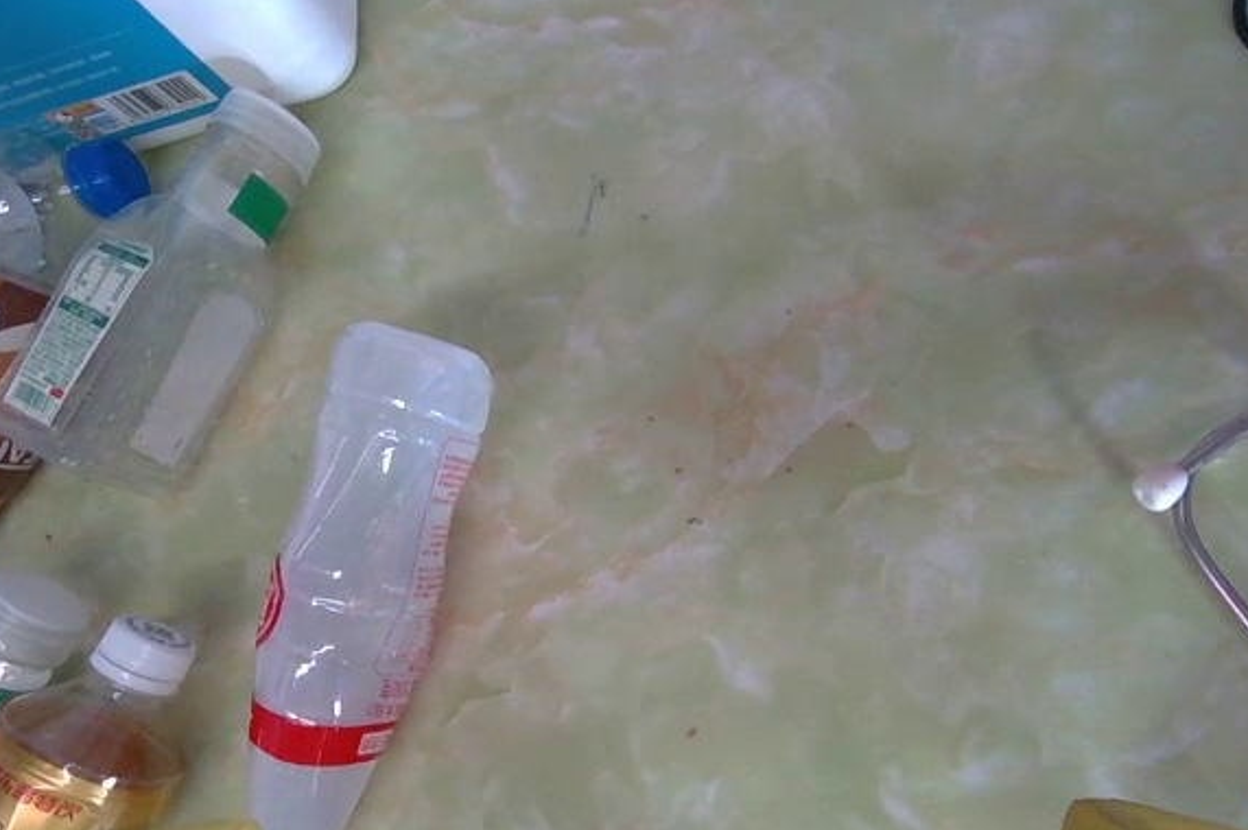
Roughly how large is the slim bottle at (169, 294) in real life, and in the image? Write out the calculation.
Actual size ≈ 16.0 cm
Edge pixels: (73, 467), (275, 104)
Size in the image = √((275 - 73)² + (467 - 104)²) = 415 px
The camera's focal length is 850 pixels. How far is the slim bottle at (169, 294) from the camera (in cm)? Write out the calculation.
Distance = focal length × actual size / size in the image = 850 × 16.0 / 415 = 32.8 cm
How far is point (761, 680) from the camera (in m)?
0.28
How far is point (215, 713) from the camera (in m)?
0.33
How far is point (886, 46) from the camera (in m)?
0.32
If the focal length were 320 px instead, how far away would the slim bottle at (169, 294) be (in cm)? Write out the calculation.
Distance = focal length × actual size / size in the image = 320 × 16.0 / 415 = 12.3 cm
